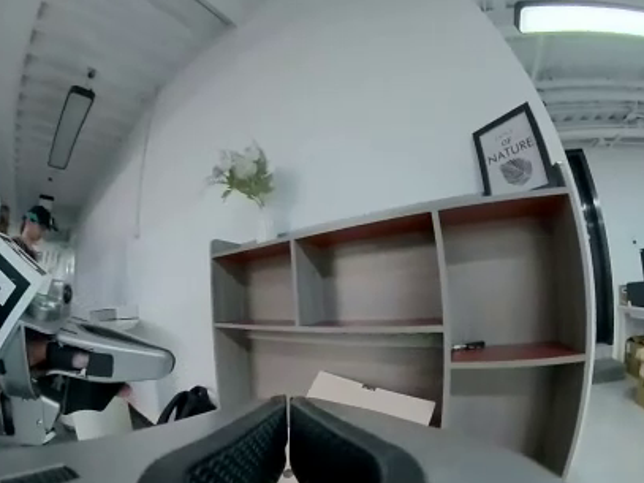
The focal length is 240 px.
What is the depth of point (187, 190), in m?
1.078
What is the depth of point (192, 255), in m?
1.022
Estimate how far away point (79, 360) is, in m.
0.138
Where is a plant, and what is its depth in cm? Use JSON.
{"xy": [242, 173], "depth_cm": 64.3}
